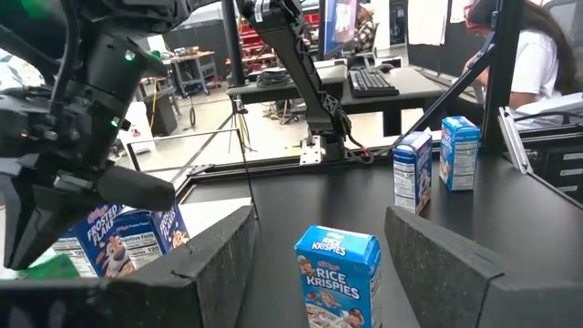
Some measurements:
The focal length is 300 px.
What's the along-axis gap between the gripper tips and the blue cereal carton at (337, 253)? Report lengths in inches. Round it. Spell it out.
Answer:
Five inches
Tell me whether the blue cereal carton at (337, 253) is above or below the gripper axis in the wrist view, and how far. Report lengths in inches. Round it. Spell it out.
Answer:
Down four inches
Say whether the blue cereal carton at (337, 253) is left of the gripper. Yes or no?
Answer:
No
